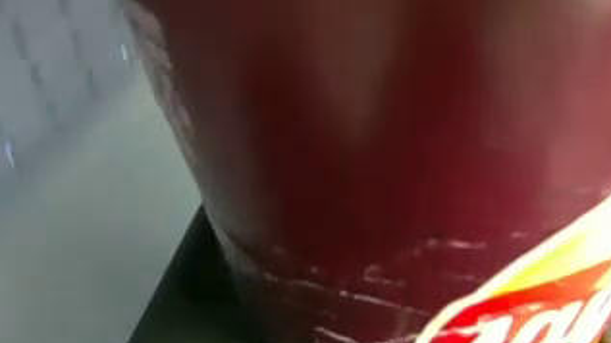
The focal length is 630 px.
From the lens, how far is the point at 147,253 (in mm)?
269

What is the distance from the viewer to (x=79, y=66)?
305 mm

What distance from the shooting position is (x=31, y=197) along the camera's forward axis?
0.938 ft

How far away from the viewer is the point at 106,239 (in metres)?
0.27

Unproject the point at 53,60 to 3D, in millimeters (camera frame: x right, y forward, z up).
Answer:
(-113, 289, 50)

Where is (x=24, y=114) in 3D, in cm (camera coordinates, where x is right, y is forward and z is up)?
(-12.3, 28.5, 2.5)

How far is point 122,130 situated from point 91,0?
62 millimetres

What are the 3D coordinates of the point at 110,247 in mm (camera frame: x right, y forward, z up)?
(-80, 271, -32)

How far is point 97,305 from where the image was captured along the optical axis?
256mm

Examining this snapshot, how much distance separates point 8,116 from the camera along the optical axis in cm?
27.9

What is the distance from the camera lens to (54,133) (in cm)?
30.4

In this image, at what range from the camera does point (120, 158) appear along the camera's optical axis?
11.83 inches

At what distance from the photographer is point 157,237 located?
0.894 ft
